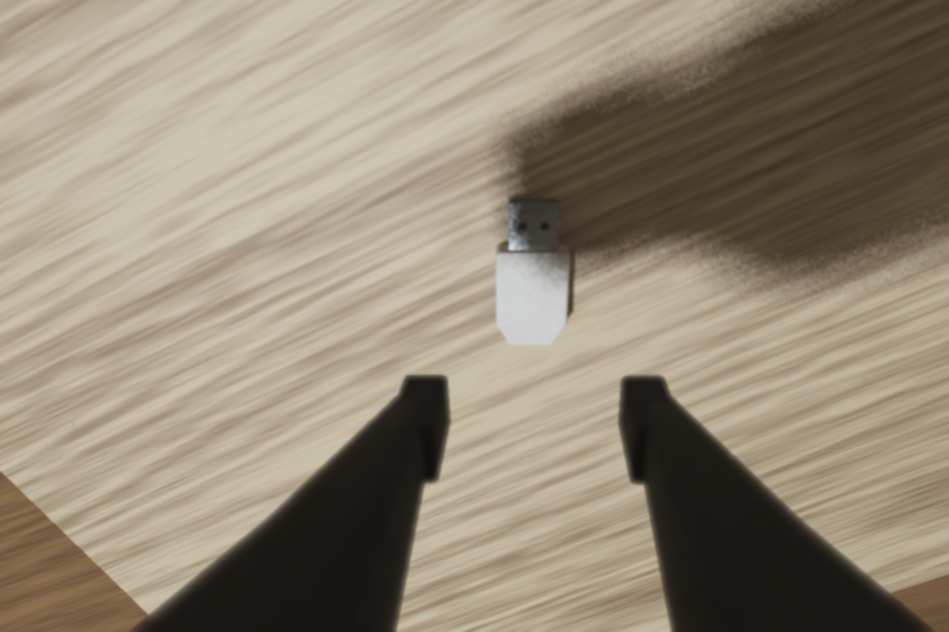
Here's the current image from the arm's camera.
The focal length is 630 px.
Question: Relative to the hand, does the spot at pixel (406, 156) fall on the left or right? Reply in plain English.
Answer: From what I can see, left.

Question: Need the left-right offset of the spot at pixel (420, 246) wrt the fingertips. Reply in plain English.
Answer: 1.1 in left to line up with the spot at pixel (420, 246).

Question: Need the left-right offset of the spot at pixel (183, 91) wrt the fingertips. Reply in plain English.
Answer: For the spot at pixel (183, 91): 3.1 in left.

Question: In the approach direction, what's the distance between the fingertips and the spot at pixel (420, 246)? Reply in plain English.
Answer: Roughly 2.6 in ahead of the tips.

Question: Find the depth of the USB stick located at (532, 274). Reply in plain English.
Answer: 6.0 in.

